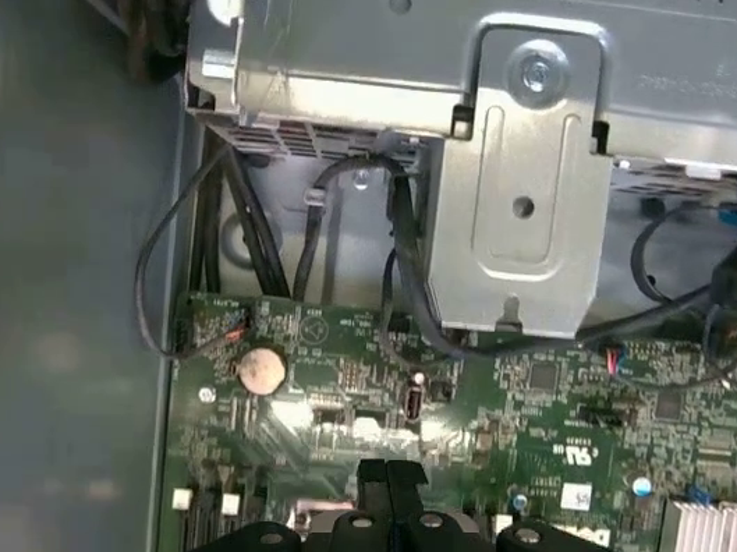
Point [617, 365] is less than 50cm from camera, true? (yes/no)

yes

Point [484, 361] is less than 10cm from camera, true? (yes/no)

no

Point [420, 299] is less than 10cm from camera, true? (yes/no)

no

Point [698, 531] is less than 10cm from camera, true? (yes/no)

no

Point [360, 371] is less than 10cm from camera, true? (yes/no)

no

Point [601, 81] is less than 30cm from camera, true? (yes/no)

yes

